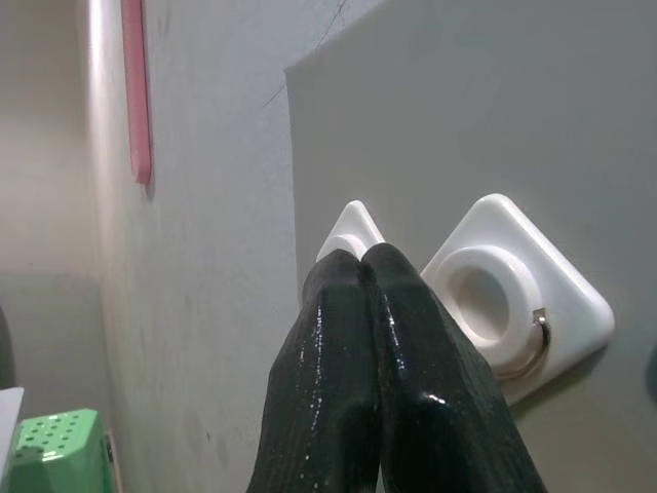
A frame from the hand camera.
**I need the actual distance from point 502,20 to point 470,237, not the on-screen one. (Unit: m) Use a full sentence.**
The real-world distance between point 502,20 and point 470,237 is approximately 0.053m.

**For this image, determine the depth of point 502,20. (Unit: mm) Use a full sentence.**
The camera is separated from point 502,20 by 98mm.

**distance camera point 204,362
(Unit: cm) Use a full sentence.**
Point 204,362 lies at roughly 34.7cm from the camera.

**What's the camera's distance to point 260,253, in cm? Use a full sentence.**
Point 260,253 sits 23.8cm from the camera.

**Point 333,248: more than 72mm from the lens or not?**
yep

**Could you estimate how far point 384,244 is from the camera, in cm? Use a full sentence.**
Looking through the camera, point 384,244 is about 10.7cm away.

